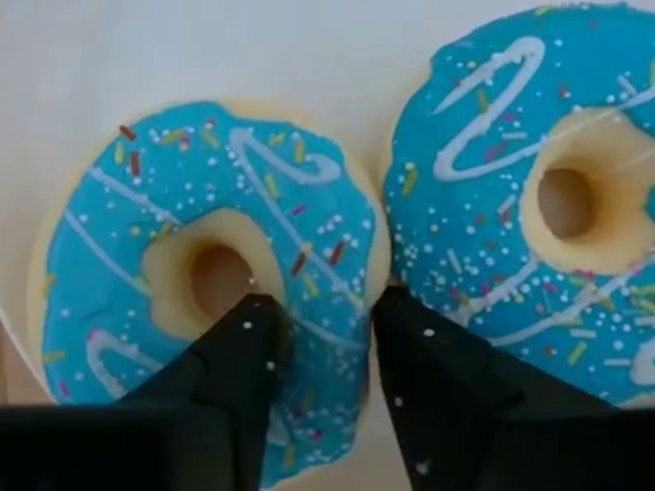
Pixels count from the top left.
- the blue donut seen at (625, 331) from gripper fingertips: 5.8 centimetres
